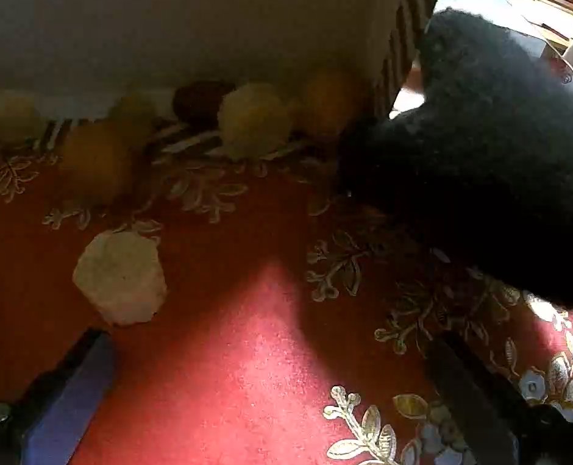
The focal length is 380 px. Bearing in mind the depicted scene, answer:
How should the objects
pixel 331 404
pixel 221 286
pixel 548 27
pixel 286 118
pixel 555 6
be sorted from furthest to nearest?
pixel 555 6 > pixel 548 27 > pixel 286 118 > pixel 221 286 > pixel 331 404

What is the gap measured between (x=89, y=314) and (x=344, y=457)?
0.098 m

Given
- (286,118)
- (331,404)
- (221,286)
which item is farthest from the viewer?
(286,118)

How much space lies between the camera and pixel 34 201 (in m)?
0.146

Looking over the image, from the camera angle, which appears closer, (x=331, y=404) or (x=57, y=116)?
(x=331, y=404)

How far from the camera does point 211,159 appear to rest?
16.3 centimetres

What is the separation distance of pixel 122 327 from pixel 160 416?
3.3cm

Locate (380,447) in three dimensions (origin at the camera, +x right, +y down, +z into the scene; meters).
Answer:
(0.029, 0.065, 0.097)

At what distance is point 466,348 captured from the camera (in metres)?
0.097

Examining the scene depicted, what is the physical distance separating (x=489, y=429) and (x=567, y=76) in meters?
0.308

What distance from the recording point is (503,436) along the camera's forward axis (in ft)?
0.215

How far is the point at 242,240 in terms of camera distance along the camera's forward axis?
0.139 m

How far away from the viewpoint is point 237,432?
0.100 meters

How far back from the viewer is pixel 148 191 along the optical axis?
0.494ft

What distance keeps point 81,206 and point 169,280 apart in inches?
2.27

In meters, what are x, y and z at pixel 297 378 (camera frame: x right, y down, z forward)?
(0.004, 0.045, 0.110)

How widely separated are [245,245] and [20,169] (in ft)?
0.428

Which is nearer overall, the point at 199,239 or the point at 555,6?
the point at 199,239

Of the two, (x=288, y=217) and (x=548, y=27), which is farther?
(x=548, y=27)

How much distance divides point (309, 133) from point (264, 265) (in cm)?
6.0

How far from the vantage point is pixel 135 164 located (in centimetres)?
15.2

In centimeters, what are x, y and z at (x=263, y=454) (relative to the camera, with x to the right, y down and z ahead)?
(-0.6, 6.5, 9.6)

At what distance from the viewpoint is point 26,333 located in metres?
0.111
